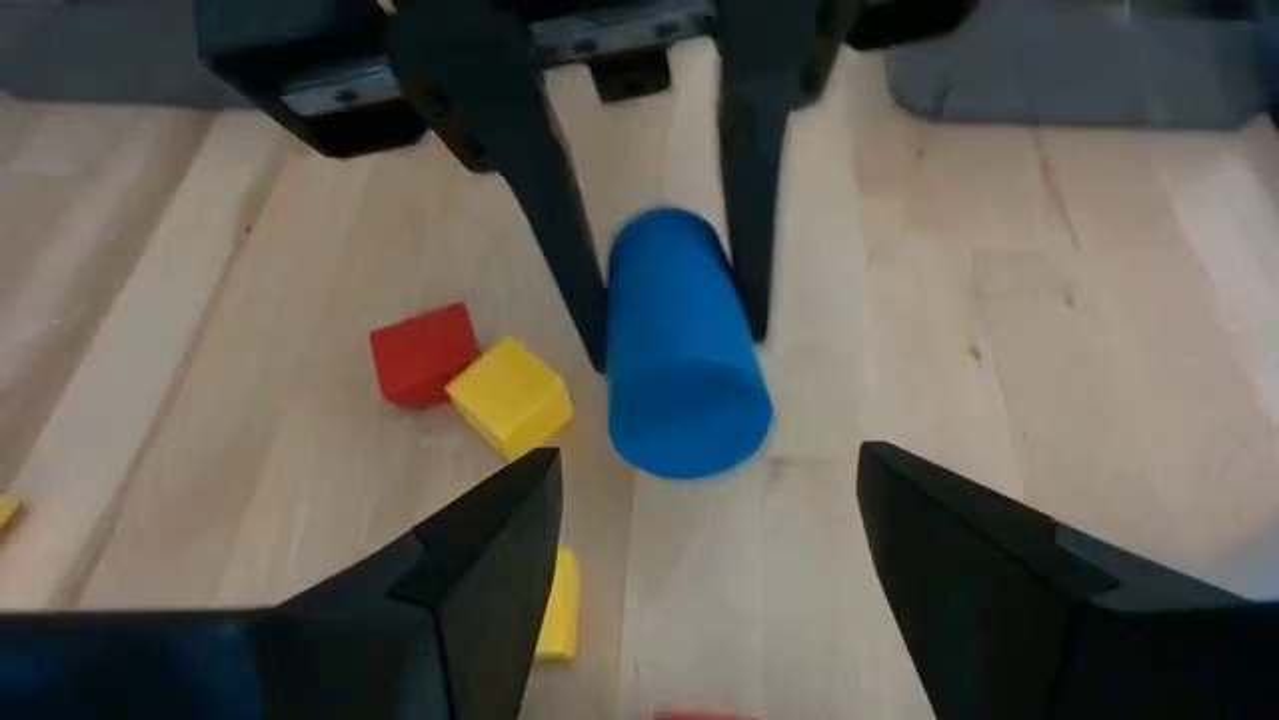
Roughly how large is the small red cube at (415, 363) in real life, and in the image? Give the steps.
Real span: about 3.8 cm
Opposite edges: (378, 376), (477, 343)
Span in pixels = sqrt((477 - 378)^2 + (376 - 343)^2) = 104 px
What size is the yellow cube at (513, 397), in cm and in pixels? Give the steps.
Real span: about 3.7 cm
Opposite edges: (476, 360), (550, 435)
Span in pixels = sqrt((550 - 476)^2 + (435 - 360)^2) = 105 px
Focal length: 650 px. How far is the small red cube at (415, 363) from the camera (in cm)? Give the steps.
Distance = focal length * real span / span in pixels = 650 * 3.8 / 104 = 23.8 cm
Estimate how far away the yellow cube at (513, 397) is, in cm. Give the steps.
Distance = focal length * real span / span in pixels = 650 * 3.7 / 105 = 22.9 cm
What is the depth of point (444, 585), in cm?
6.2
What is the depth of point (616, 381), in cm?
12.3
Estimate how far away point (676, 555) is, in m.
0.223
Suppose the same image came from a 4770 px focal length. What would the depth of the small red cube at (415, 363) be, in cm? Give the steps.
Distance = focal length * real span / span in pixels = 4770 * 3.8 / 104 = 174.3 cm
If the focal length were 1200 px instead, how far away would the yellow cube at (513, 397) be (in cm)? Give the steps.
Distance = focal length * real span / span in pixels = 1200 * 3.7 / 105 = 42.3 cm
